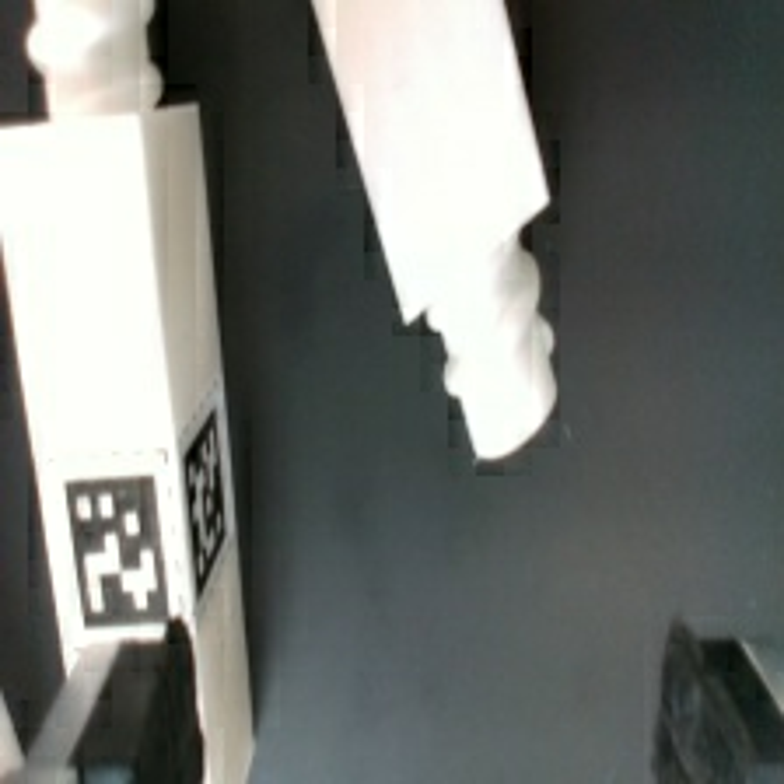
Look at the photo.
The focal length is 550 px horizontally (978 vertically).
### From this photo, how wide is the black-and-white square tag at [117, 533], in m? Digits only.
0.019

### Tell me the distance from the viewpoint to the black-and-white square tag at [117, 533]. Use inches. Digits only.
4.7

